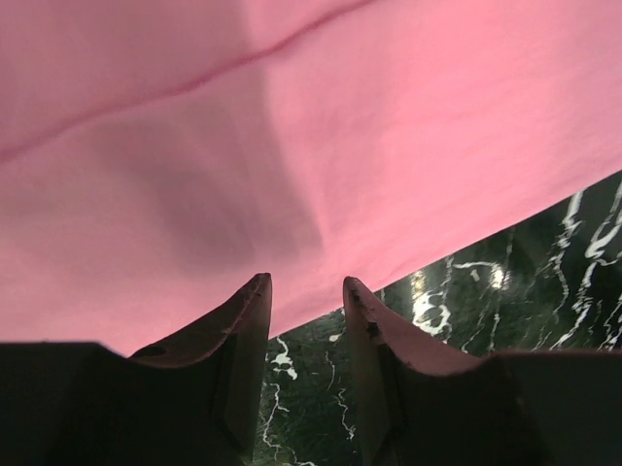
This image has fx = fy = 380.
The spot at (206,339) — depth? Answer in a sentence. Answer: The spot at (206,339) sits 8.3 cm from the camera.
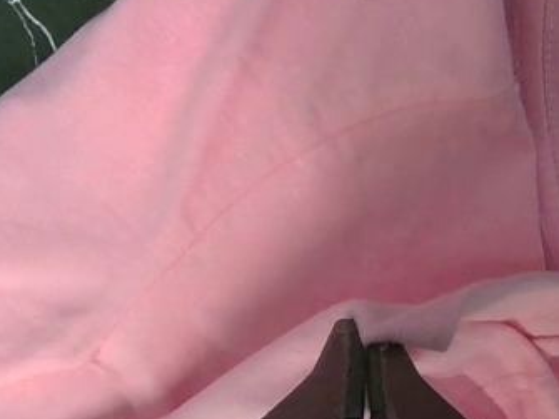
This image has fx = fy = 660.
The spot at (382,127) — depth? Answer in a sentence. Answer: The spot at (382,127) sits 18.8 cm from the camera.
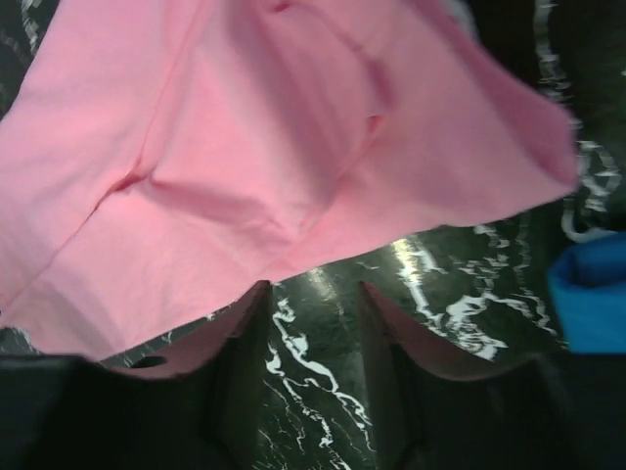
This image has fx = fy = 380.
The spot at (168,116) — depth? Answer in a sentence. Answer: The spot at (168,116) sits 23.8 cm from the camera.
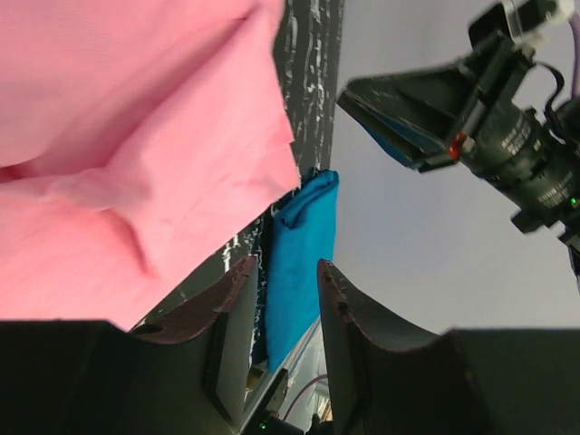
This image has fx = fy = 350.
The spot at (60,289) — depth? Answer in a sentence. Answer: The spot at (60,289) sits 16.6 cm from the camera.
